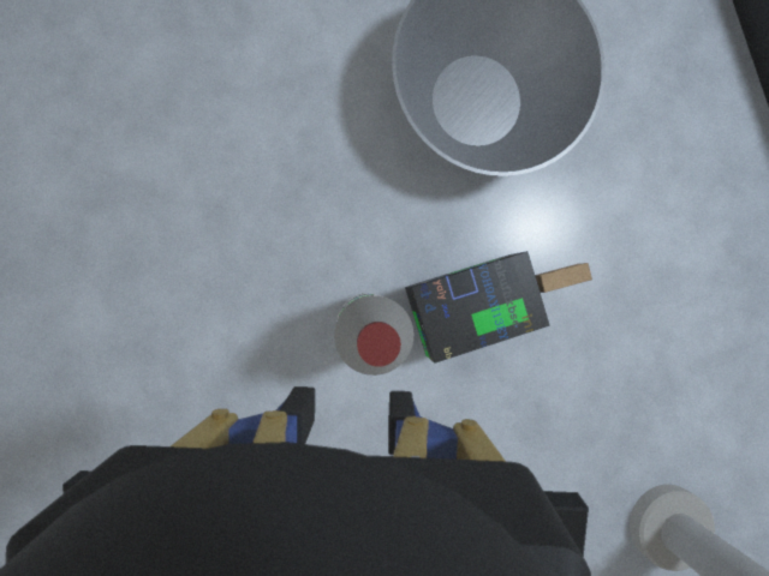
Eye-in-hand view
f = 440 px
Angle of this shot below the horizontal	85°
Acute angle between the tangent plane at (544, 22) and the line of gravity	32°
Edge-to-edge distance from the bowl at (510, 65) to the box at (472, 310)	3.1 inches
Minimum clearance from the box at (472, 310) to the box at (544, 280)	0.6 inches
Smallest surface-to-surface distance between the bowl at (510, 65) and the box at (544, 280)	4.5 inches
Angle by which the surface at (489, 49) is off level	52°
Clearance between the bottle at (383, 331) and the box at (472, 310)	0.7 inches
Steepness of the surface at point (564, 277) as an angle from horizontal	1°
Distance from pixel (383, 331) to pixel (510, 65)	13.9 inches
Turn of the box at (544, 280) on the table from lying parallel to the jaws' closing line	17°
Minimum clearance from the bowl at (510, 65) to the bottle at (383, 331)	5.4 inches
